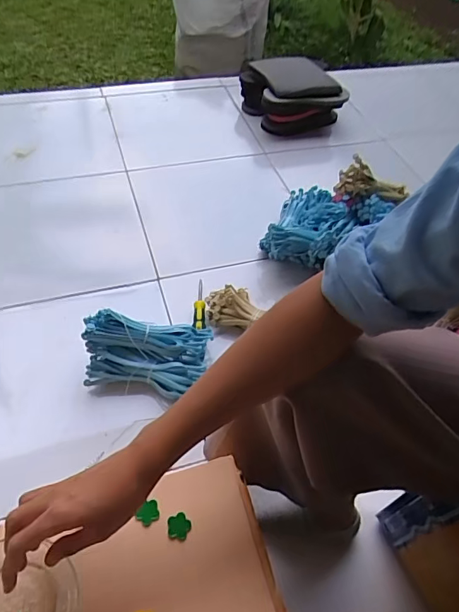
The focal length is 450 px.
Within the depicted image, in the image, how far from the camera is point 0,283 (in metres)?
1.50

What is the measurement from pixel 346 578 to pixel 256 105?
4.014 feet

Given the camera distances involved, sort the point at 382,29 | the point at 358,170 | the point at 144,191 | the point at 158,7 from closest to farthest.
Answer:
1. the point at 358,170
2. the point at 144,191
3. the point at 382,29
4. the point at 158,7

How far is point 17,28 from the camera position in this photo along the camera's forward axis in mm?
2046

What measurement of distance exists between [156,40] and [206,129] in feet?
3.53

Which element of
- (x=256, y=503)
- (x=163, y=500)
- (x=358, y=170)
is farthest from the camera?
(x=358, y=170)

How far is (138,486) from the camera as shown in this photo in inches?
14.36

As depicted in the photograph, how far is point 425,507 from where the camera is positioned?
536 millimetres

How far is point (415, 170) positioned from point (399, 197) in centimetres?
72.4

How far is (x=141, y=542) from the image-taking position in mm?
436

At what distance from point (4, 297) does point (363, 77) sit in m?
1.40

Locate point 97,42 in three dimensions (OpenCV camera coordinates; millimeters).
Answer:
(-583, -1164, 1982)

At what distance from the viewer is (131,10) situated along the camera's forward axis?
2.25 meters

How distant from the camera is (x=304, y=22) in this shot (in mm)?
2015

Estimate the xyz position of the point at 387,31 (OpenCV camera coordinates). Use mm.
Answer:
(710, -1234, 2011)

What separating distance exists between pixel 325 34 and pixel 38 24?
1.35 meters

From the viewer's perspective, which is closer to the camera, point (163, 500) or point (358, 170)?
point (163, 500)

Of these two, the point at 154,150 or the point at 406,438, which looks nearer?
the point at 406,438

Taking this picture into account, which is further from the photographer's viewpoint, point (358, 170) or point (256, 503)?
point (358, 170)

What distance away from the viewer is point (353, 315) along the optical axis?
342 millimetres

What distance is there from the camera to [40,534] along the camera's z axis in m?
0.35

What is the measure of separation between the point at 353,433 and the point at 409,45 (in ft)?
7.60

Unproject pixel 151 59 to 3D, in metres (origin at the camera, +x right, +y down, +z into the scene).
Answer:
(-0.356, -1.129, 2.054)
